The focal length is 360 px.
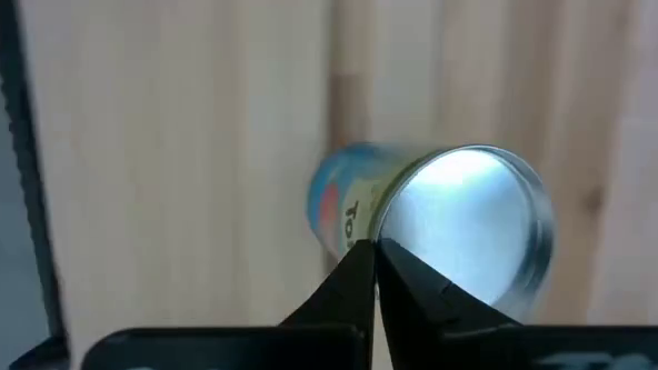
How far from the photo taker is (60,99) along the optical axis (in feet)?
0.816

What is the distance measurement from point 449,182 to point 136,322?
25.9 centimetres

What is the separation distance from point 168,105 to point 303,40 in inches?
3.89

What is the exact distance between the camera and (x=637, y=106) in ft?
0.799

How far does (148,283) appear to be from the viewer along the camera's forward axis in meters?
0.266

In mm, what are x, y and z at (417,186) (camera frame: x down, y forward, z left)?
(0, 129, -32)

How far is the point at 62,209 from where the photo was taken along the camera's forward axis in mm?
262

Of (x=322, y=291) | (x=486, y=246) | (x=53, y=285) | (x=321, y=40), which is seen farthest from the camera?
(x=53, y=285)

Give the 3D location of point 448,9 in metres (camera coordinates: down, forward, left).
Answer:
(-0.123, 0.251, -0.084)

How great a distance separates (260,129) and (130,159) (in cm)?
9.4

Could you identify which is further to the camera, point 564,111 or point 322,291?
point 564,111

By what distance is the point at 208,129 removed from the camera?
240 millimetres

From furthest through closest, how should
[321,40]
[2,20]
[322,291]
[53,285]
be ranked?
[53,285], [2,20], [321,40], [322,291]

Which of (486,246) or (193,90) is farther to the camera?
(193,90)

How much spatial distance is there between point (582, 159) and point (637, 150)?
3.7 centimetres

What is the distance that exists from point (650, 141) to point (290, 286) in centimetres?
27.6

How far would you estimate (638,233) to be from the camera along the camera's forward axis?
25.6cm

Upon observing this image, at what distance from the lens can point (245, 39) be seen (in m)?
0.228

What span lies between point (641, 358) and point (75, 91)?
304 millimetres

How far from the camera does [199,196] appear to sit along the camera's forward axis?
0.249m

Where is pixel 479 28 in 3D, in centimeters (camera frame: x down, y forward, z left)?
(-11.0, 25.0, -10.6)

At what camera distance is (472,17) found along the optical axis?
249mm

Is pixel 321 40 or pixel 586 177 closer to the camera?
pixel 321 40
